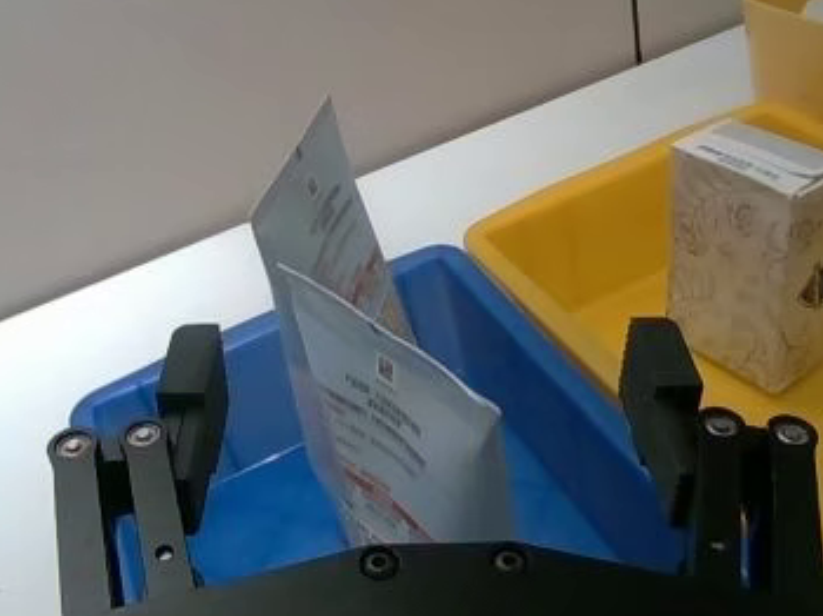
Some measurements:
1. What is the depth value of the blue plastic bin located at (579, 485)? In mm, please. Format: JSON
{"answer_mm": 349}
